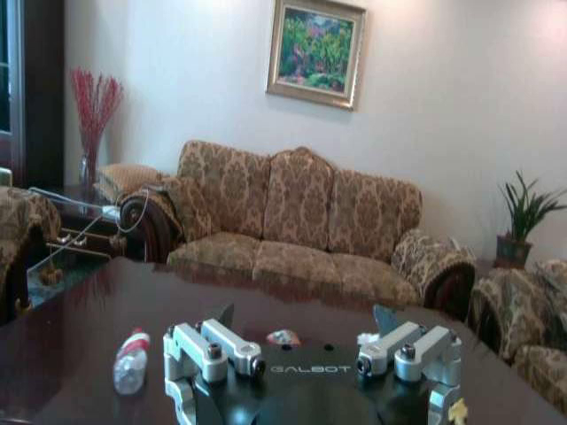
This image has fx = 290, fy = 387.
Question: 1 m: is the bottle near (129, 361) farther than that from the camera?
Answer: No

Question: Could you tell me how far apart point (407, 45) and point (515, 333) really are in meters? Leave out the unit.
Answer: 1.97

Question: From the camera's viewpoint, is point (515, 333) closer in than point (69, 220)?
Answer: Yes

Question: Point (158, 233) is how far from the camera in meters? Leave out the unit.
Answer: 1.84

Question: what's the real distance the bottle near (129, 361) to point (337, 46)
Give it in meters. Leave out the unit.
Answer: 2.51

